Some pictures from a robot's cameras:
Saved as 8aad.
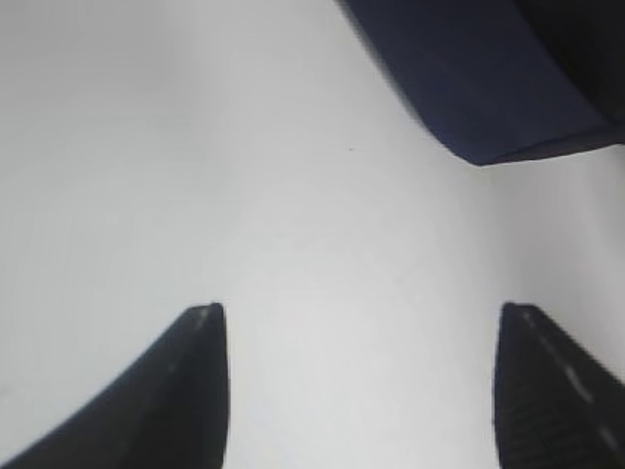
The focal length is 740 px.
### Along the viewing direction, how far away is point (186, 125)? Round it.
35 cm.

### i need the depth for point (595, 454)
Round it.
8 cm.

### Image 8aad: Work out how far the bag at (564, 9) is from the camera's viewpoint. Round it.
24 cm.

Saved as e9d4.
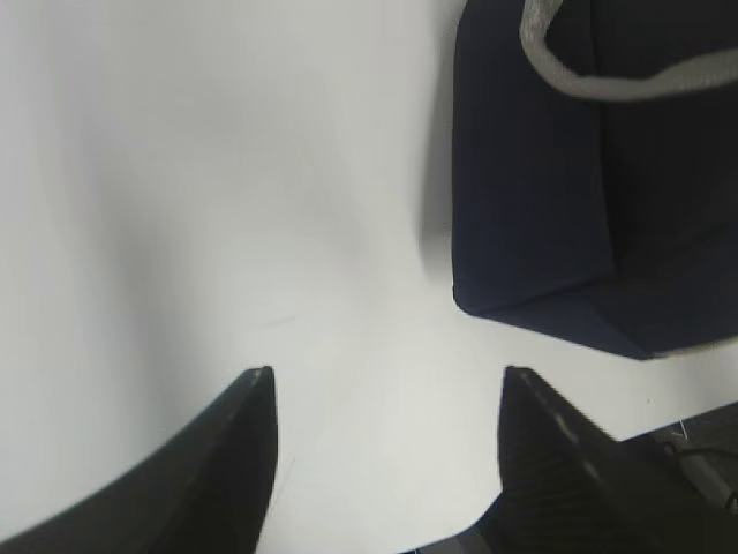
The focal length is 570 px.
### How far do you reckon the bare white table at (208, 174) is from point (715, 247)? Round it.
29 cm.

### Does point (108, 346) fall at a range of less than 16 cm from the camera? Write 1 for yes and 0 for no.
0

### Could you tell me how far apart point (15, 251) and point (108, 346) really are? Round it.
9 cm.

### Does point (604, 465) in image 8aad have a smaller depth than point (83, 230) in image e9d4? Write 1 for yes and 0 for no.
1

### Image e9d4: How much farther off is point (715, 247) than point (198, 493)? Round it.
12 cm.

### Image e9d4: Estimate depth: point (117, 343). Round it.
37 cm.

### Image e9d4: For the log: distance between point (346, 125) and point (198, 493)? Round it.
33 cm.

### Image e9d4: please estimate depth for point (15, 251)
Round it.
37 cm.

